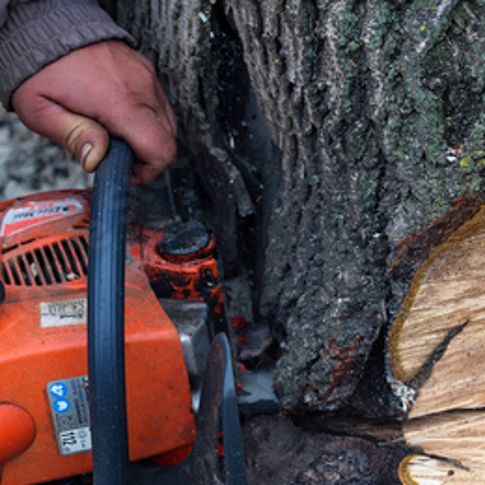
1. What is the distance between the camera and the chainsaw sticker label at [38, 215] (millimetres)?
652 millimetres
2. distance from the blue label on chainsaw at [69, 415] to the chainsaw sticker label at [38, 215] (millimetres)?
141 millimetres
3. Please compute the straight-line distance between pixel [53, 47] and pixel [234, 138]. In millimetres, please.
145 millimetres
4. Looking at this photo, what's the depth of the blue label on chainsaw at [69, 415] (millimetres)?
607 millimetres
